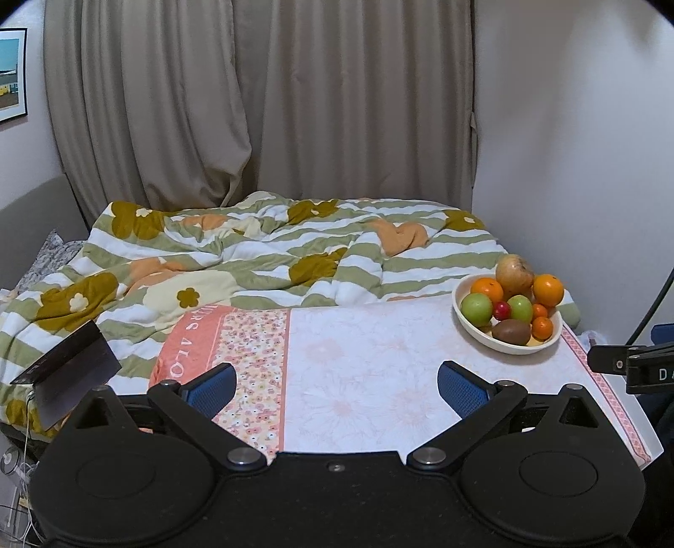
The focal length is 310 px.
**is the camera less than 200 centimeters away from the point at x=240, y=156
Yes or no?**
Yes

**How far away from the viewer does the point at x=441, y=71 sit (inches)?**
46.1 inches

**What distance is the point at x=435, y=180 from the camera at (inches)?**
61.4 inches

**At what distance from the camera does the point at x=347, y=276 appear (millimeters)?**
835 millimeters

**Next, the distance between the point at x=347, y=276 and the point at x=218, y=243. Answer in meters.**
0.503 meters

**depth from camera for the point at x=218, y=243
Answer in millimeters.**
1036 millimeters

